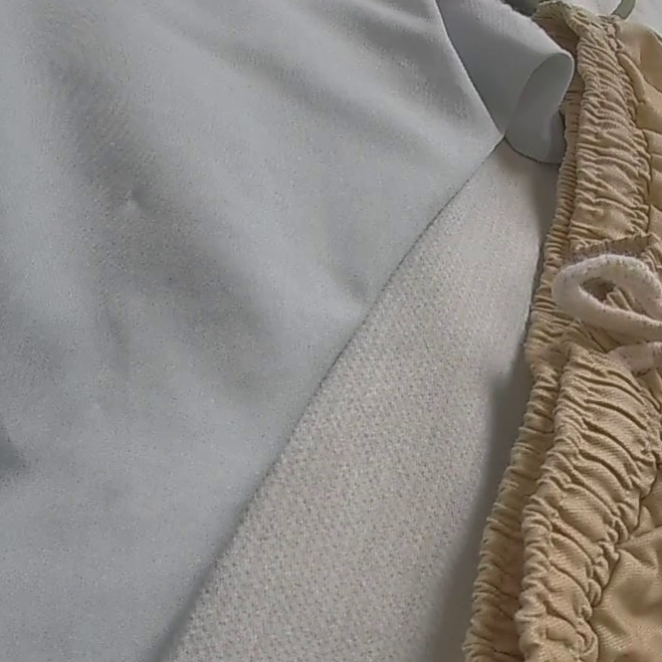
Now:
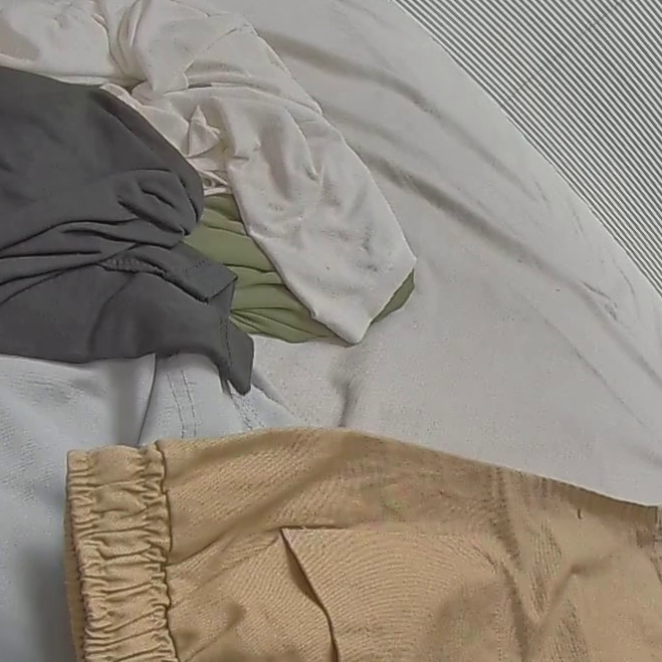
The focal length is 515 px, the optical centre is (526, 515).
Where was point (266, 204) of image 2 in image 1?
out of view
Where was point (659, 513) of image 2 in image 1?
out of view
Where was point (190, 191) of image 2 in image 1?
out of view
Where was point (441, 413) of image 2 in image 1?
out of view
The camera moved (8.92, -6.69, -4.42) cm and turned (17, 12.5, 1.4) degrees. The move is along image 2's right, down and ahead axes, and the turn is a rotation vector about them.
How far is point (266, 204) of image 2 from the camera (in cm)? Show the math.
Same point in image 1: out of view, so can't triangulate
Depth ≈ 26.7 cm
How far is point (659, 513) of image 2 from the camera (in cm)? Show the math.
Same point in image 1: out of view, so can't triangulate
Depth ≈ 50.6 cm
